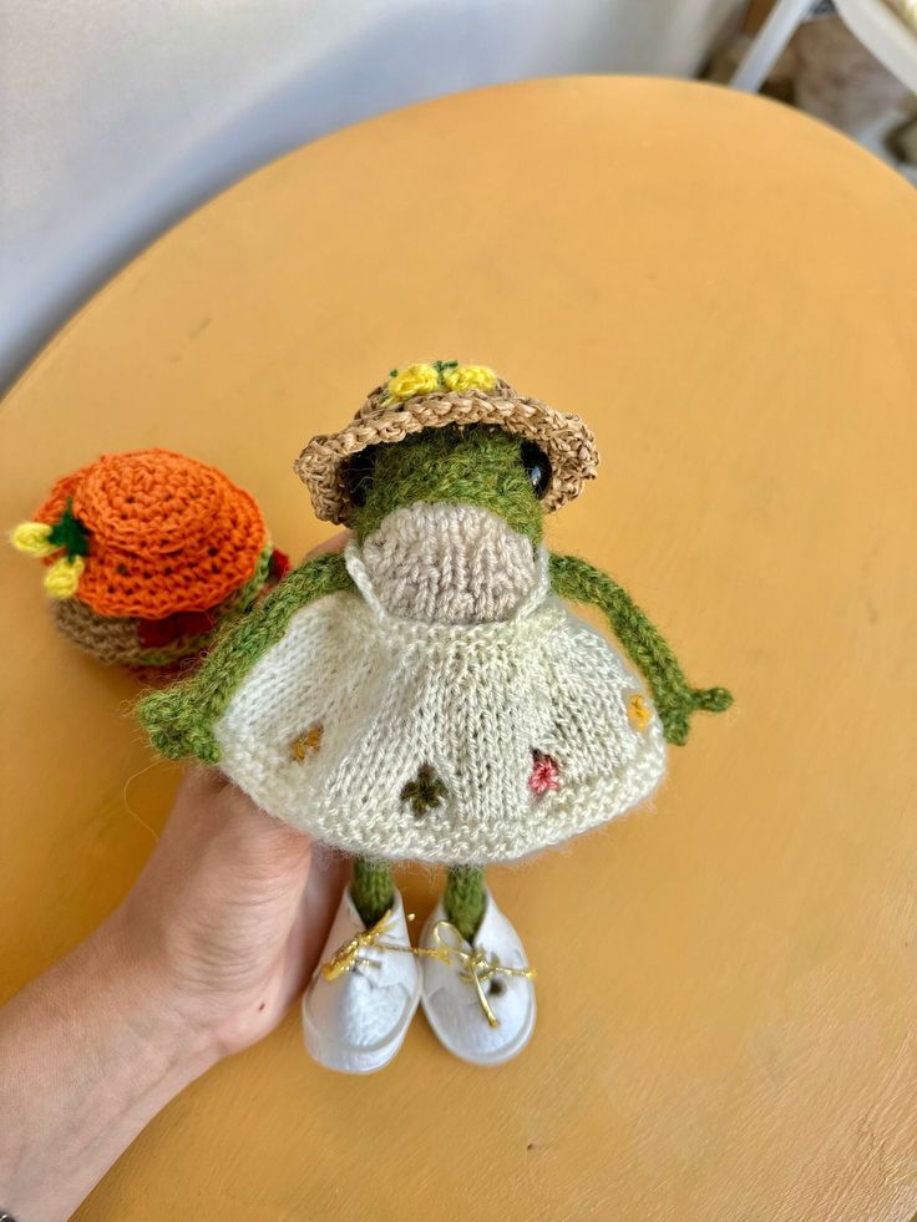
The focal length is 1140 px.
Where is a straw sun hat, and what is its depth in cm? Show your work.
Location: (436, 411)
Edge pixels: (312, 439), (581, 421)
Apparent size = √((581 - 312)² + (439 - 421)²) = 270 px
True size ≈ 6.9 cm
Distance from the camera = focal length × true size / apparent size = 1140 × 6.9 / 270 = 29.1 cm
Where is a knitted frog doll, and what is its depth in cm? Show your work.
Location: (435, 700)
Edge pixels: (380, 1064), (465, 366)
Apparent size = √((465 - 380)² + (1064 - 366)²) = 703 px
True size ≈ 18.0 cm
Distance from the camera = focal length × true size / apparent size = 1140 × 18.0 / 703 = 29.2 cm
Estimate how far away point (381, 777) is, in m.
0.281
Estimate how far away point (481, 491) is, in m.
0.289
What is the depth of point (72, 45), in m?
0.412
